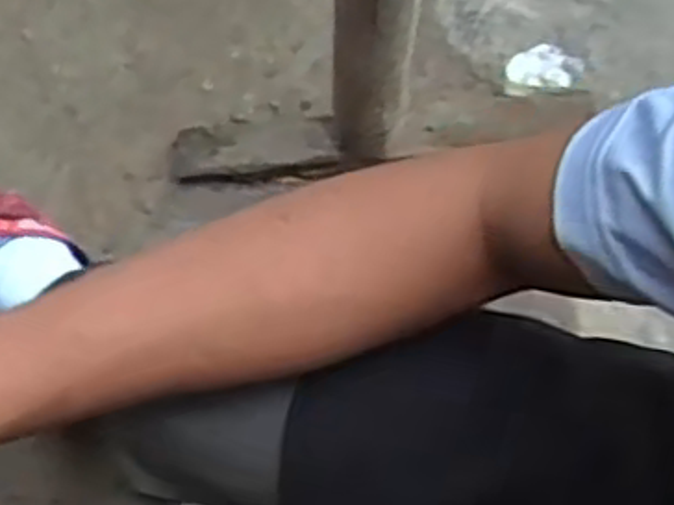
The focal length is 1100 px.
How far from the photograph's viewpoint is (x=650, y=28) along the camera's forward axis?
1071 millimetres

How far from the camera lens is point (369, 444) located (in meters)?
0.458

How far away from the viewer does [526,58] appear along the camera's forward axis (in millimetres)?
1067

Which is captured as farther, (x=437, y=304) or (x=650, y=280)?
(x=437, y=304)

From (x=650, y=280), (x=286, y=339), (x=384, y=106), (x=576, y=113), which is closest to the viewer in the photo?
(x=650, y=280)

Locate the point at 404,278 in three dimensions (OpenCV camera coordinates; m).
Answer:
(0.026, 0.010, 0.433)

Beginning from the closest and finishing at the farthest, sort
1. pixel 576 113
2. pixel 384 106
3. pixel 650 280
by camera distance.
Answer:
pixel 650 280 → pixel 384 106 → pixel 576 113

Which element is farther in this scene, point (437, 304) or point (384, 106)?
point (384, 106)

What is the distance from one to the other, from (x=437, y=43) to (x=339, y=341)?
689 millimetres

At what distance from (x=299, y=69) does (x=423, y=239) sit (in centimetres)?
67.2

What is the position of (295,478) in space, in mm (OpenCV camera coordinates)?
(-18, 97, 468)

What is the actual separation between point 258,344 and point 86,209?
642mm

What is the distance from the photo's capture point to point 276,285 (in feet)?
1.373

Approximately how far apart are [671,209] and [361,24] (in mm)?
468

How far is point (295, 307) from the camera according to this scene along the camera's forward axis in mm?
422

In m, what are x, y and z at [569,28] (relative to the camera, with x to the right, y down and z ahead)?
(0.226, -0.218, 1.088)

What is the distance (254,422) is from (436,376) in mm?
79

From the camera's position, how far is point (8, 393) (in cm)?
37.9

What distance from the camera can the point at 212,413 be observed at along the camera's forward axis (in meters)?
0.454

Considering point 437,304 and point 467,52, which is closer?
point 437,304

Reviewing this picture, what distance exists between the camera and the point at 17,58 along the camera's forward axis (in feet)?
3.511

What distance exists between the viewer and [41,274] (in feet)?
3.041

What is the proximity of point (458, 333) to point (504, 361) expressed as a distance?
0.024 meters
